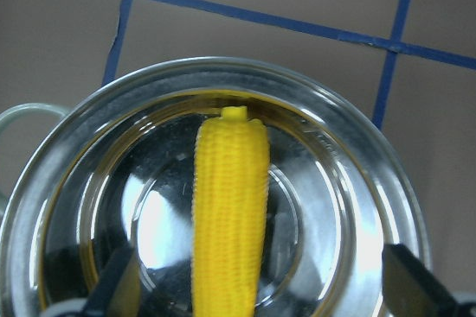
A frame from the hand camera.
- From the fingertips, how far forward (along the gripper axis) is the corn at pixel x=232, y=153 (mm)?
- 98 mm
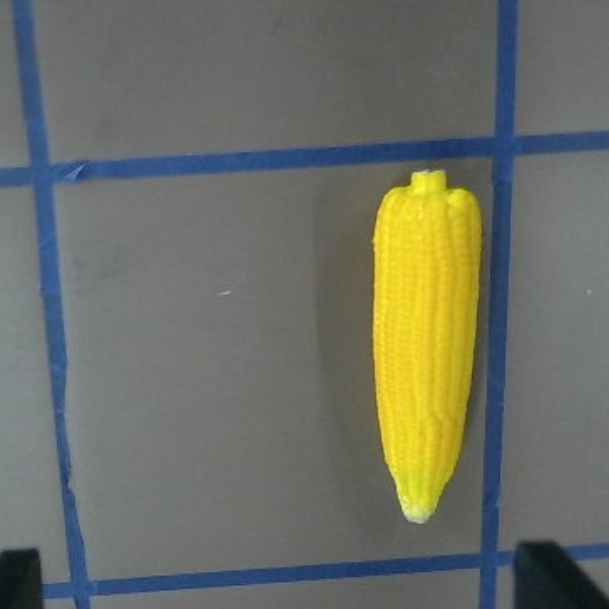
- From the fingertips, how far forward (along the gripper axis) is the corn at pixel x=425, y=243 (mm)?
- 206 mm
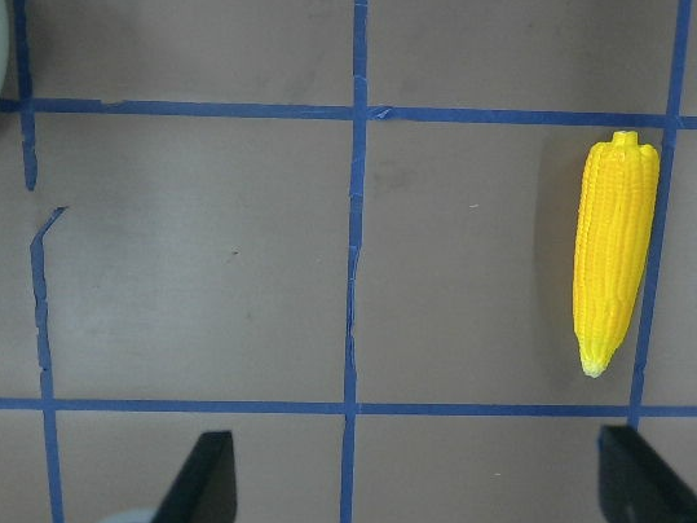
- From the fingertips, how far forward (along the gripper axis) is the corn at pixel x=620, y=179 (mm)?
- 264 mm
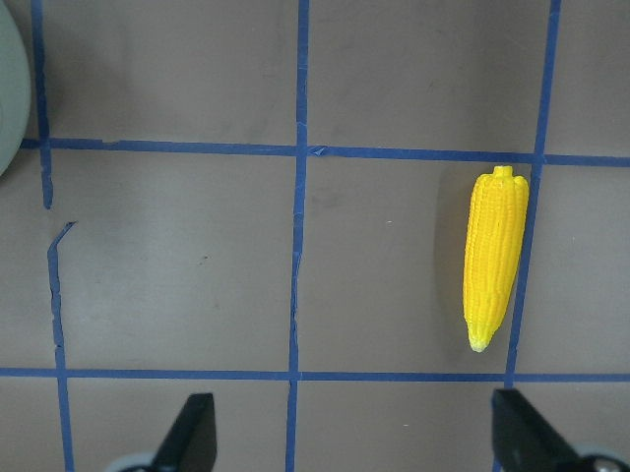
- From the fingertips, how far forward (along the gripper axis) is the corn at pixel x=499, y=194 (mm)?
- 265 mm
